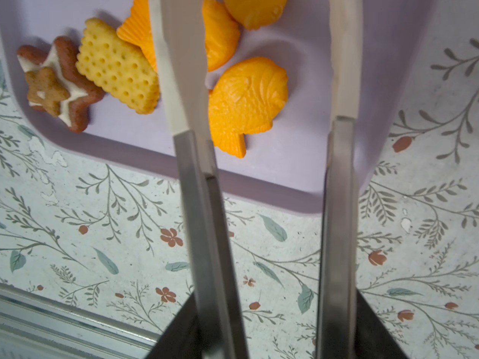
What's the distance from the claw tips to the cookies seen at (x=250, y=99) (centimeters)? 8.3
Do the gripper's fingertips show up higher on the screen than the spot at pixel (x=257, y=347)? yes
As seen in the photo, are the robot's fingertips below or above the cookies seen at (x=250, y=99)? below
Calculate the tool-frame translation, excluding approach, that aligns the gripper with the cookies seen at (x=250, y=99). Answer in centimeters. 1.5 to the left, 5.1 up
